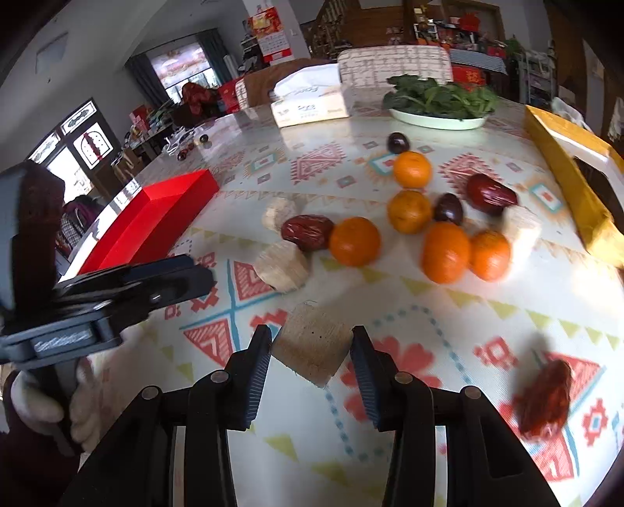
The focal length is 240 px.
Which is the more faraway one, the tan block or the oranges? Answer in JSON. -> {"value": "oranges"}
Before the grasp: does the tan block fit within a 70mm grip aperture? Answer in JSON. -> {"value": true}
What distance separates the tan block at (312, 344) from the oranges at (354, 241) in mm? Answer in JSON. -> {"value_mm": 70}
